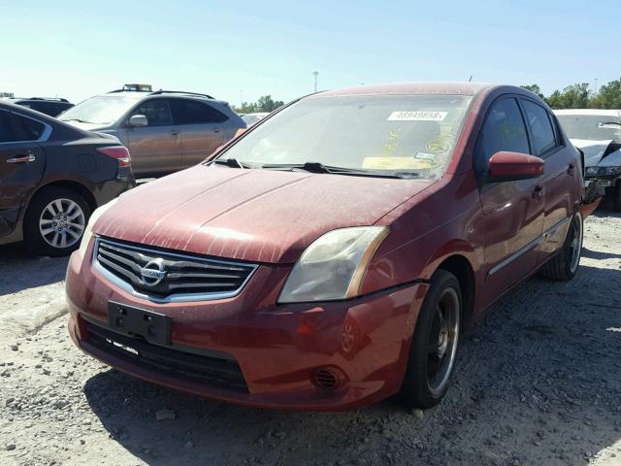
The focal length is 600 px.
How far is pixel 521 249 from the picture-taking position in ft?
12.6

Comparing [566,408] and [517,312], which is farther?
[517,312]

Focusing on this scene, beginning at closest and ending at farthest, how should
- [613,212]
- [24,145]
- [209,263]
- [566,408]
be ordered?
1. [209,263]
2. [566,408]
3. [24,145]
4. [613,212]

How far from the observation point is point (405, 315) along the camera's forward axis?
2.56m

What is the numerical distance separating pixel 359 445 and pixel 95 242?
1.59 metres

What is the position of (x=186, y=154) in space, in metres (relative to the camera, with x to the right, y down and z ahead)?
(-2.12, -1.34, 10.22)

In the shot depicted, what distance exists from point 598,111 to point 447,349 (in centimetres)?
856

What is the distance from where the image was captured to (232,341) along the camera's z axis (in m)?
2.38

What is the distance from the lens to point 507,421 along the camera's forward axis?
2877 mm

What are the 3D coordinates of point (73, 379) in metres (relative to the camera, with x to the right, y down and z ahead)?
(-1.28, 0.79, 3.22)

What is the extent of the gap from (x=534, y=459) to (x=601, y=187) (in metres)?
4.62

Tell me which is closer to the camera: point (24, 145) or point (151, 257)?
point (151, 257)

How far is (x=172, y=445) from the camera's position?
2648 millimetres

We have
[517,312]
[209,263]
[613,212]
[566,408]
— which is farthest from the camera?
[613,212]

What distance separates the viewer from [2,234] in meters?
5.32

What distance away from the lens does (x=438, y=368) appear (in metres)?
3.01

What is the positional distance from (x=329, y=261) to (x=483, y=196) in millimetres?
1221

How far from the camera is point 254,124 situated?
14.1 ft

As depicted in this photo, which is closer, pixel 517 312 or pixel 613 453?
pixel 613 453

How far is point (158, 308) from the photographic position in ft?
8.22

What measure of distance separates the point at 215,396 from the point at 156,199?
45.4 inches

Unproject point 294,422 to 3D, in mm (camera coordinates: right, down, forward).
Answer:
(-76, 903, 2844)

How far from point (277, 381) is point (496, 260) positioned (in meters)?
1.64
